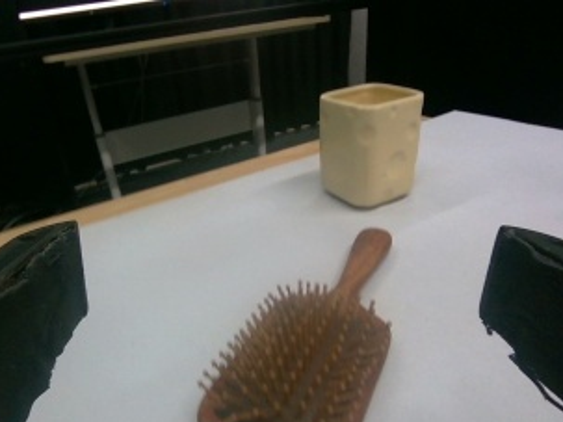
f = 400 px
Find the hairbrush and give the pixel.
(303, 359)
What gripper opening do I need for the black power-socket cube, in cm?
Black power-socket cube not visible
